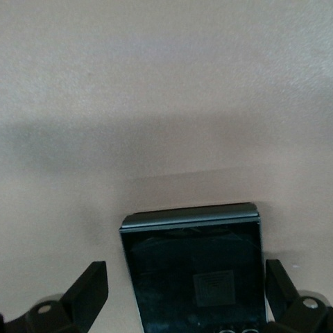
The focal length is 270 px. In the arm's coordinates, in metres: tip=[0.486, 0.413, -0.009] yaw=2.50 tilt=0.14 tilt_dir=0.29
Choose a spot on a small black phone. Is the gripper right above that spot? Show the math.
Small black phone: at (196, 270)
Where the gripper would land: (186, 265)
Error right in the picture ≈ 0.008 m
Error up in the picture ≈ 0.011 m
Picture right, in the arm's axes = (cos(yaw), sin(yaw)) = (cos(2.50), sin(2.50)) = (-0.801, 0.598)
Picture up, in the arm's axes = (-sin(yaw), cos(yaw)) = (-0.598, -0.801)
Move = error right · picture right + error up · picture up = 0.008 · (-0.801, 0.598) + 0.011 · (-0.598, -0.801) = (-0.013, -0.004) m
New position = tip + move = (0.486, 0.413) + (-0.013, -0.004) = (0.473, 0.409) m
Length of the move = √((-0.013)² + (-0.004)²) = 0.014 m
Lined up (within 0.02 m)? 0.014 < 0.02, so yes
